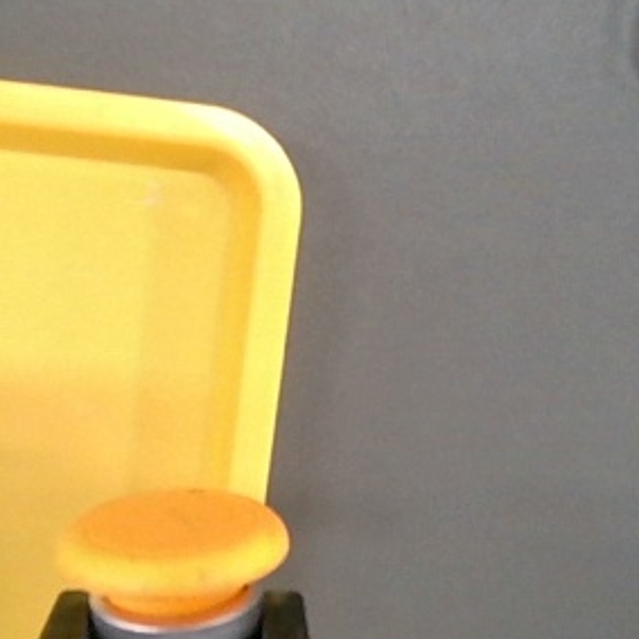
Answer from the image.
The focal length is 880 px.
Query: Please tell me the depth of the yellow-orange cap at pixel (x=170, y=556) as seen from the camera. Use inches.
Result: Maybe 5.2 in.
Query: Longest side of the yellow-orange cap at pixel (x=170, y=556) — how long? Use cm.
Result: Somewhere around 3.6 cm.
